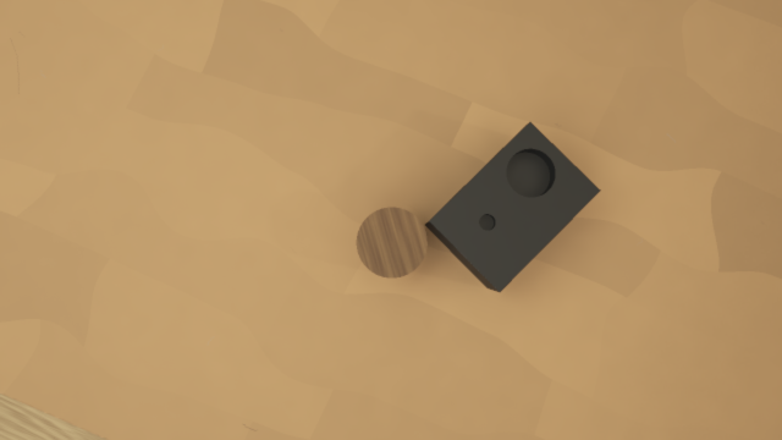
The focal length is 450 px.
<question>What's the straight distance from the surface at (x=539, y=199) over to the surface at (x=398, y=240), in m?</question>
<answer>0.087 meters</answer>
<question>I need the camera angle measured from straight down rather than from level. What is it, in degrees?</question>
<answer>5°</answer>
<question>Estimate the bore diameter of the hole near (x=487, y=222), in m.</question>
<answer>0.010 meters</answer>
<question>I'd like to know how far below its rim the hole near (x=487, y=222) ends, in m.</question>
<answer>0.005 meters</answer>
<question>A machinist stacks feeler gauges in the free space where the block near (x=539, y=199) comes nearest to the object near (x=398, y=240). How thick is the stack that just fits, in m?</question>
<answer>0.004 meters</answer>
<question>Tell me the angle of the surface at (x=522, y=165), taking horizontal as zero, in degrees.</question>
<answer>0°</answer>
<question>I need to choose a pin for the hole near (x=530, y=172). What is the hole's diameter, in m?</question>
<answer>0.030 meters</answer>
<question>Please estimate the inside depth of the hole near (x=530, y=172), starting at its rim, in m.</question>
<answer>0.010 meters</answer>
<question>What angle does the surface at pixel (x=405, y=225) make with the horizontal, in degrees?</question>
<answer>0°</answer>
